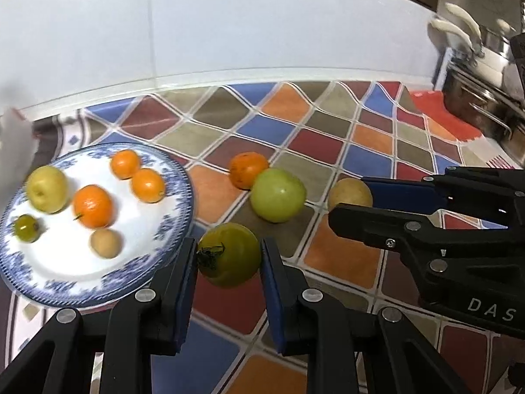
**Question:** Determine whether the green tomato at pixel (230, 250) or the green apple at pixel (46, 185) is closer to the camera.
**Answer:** the green tomato

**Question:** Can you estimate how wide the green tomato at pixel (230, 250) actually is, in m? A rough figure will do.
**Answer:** approximately 0.03 metres

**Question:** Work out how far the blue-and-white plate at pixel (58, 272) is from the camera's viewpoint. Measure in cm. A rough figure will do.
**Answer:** approximately 19 centimetres

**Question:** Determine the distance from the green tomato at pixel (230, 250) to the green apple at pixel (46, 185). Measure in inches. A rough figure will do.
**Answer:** approximately 8 inches

